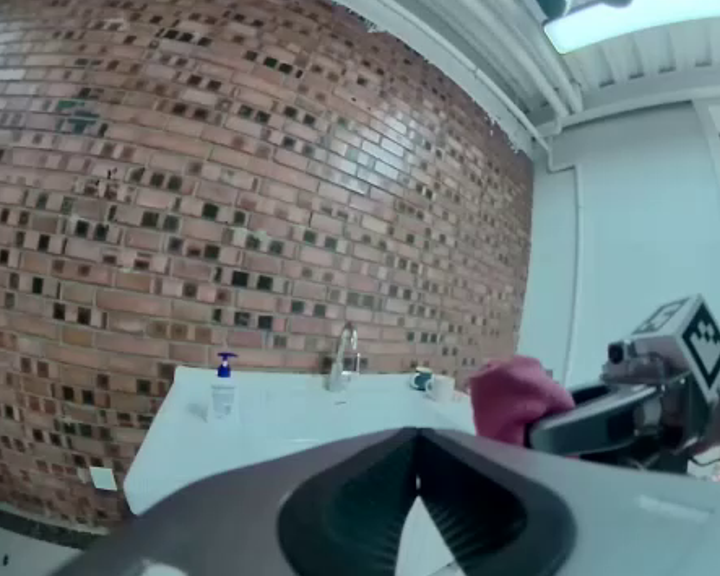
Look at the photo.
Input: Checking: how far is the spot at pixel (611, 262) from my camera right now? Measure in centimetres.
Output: 102.7
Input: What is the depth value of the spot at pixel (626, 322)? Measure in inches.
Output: 35.3
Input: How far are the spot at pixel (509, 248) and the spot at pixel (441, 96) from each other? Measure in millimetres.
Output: 1010
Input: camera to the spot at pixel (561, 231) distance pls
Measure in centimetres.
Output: 136.3
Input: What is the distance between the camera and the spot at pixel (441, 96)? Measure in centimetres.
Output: 113.9
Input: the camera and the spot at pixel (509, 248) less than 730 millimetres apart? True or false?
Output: false
